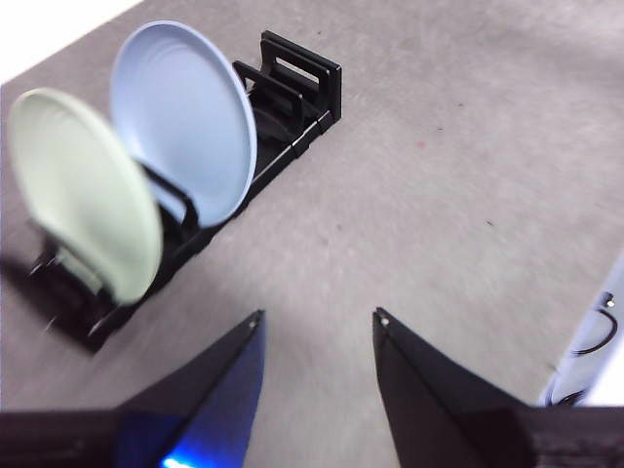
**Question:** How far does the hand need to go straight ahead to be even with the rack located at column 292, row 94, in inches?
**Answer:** Around 15.9 in forward.

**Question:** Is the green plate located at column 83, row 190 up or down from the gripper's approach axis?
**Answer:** You'd move down.

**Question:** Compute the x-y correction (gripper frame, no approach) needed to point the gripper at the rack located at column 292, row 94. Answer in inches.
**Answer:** Move the gripper 1.2 in left and 1.8 in up.

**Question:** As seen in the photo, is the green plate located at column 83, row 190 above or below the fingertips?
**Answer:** The green plate located at column 83, row 190 appears above the fingertips in the photo.

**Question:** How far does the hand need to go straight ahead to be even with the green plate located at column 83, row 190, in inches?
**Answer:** Around 11.5 in forward.

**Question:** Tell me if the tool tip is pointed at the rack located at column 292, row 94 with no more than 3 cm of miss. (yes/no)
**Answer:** no

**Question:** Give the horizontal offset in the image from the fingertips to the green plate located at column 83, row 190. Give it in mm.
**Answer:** 222 mm left, more or less.

